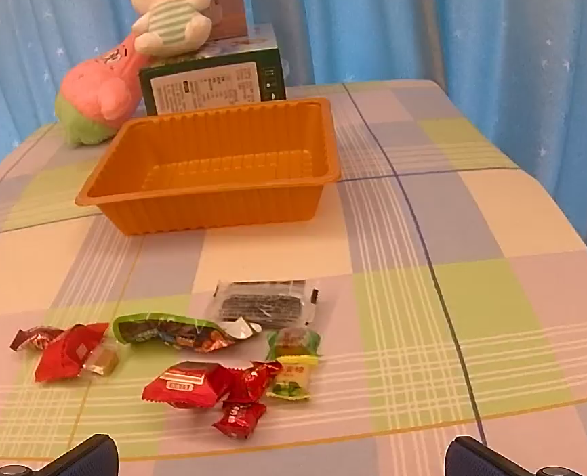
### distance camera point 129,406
Around 348 mm

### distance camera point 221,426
Around 308 mm

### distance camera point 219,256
Around 498 mm

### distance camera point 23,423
Around 339 mm

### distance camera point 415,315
Around 401 mm

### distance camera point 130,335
Around 378 mm

